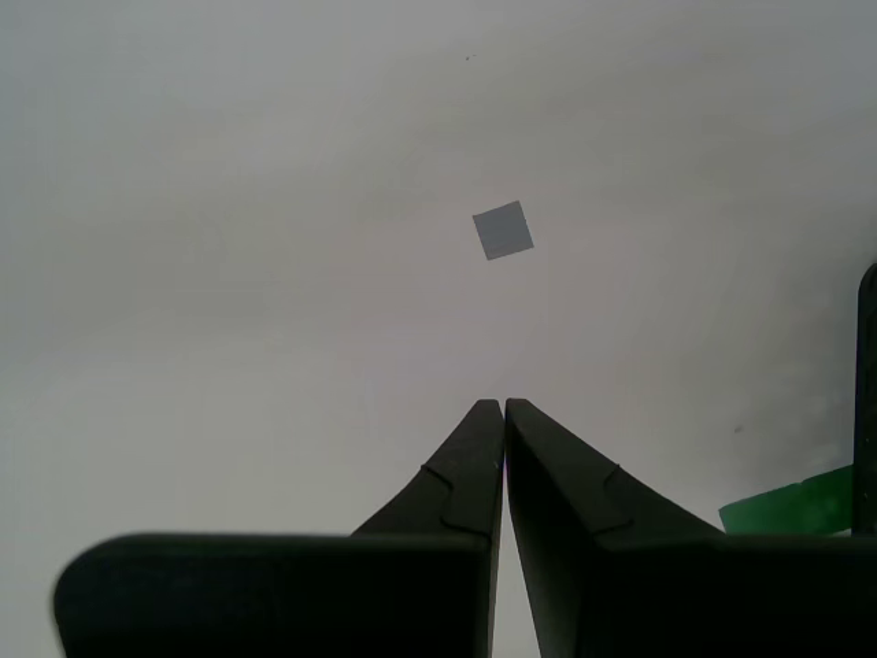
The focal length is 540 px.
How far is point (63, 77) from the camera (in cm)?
26.7
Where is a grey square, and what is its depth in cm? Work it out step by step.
Location: (500, 226)
Edge pixels: (495, 208), (510, 254)
Size in the image = √((510 - 495)² + (254 - 208)²) = 48 px
Physical size ≈ 2.3 cm
Depth = focal length × physical size / size in the image = 540 × 2.3 / 48 = 25.9 cm
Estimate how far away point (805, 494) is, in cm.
24.2
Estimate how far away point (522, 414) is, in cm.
9.6
